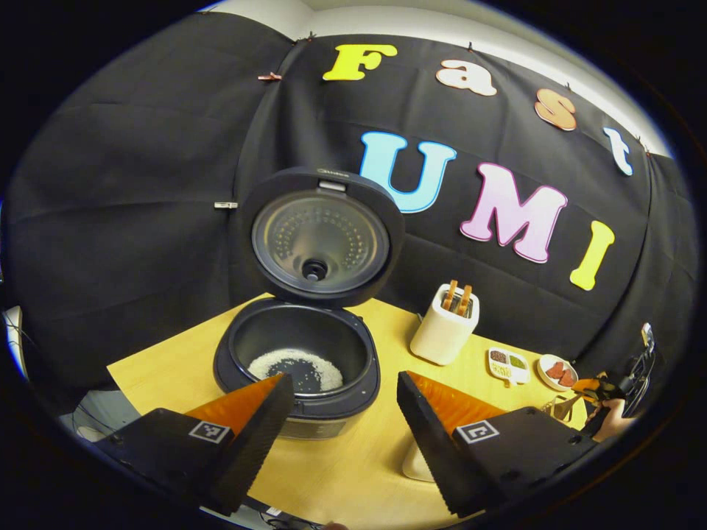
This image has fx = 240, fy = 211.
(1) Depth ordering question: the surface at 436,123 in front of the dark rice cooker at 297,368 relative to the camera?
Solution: nope
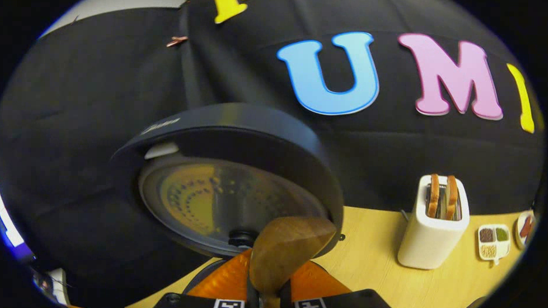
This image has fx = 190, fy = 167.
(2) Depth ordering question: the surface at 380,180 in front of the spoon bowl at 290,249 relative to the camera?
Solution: nope
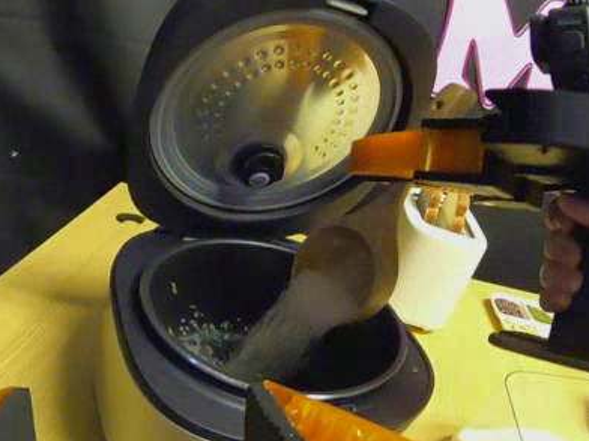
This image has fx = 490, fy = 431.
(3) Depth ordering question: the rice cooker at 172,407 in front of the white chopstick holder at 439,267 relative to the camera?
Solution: yep
